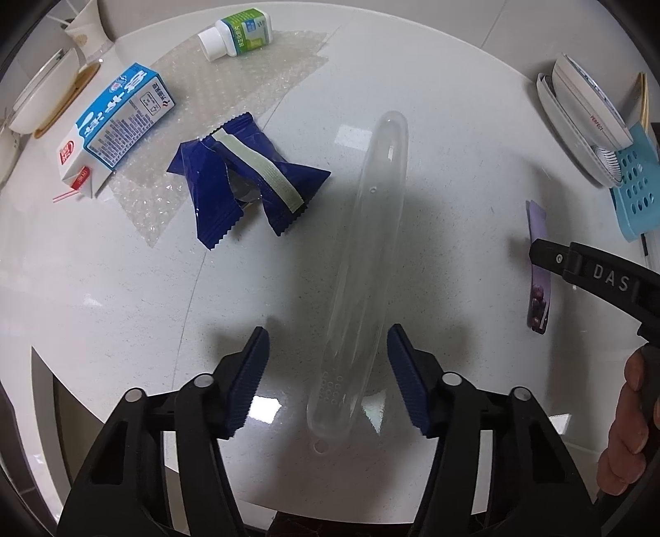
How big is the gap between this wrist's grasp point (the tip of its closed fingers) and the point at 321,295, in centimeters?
2.3

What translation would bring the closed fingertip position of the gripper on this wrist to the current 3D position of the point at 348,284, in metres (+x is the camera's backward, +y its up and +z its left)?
(-0.006, 0.028, -0.012)

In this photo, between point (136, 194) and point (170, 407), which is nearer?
point (170, 407)

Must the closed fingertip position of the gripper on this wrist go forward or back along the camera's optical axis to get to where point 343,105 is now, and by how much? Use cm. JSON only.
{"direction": "forward", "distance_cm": 3.3}

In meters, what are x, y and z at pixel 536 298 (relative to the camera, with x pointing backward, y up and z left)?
(-0.136, -0.019, -0.150)

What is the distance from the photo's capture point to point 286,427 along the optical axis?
12.0 cm

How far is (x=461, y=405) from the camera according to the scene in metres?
0.061

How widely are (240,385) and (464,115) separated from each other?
25.3 centimetres

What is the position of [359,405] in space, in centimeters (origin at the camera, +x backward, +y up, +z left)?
(-12.4, -7.2, -1.7)

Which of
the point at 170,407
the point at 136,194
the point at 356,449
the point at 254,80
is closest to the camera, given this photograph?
the point at 170,407

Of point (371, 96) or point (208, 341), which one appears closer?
point (208, 341)

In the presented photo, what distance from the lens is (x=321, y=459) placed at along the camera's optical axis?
0.382 feet

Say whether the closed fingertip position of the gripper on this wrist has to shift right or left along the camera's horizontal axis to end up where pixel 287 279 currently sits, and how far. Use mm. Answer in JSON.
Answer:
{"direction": "left", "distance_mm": 21}

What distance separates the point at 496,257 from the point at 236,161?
17.3 cm

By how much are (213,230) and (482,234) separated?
0.162 metres

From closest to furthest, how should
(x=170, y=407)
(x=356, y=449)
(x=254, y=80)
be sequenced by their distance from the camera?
(x=170, y=407) < (x=356, y=449) < (x=254, y=80)

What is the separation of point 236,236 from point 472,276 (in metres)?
0.146

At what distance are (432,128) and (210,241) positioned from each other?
0.177 m

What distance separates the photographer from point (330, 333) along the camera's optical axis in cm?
13.1

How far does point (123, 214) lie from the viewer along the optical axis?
0.455ft

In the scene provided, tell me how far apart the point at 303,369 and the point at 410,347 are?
6.0cm

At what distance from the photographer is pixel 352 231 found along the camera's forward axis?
143mm

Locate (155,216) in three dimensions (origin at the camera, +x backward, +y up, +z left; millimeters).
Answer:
(-139, 37, 115)

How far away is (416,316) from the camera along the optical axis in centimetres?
13.5

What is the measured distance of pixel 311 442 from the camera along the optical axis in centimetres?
11.9

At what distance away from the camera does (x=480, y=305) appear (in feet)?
0.454
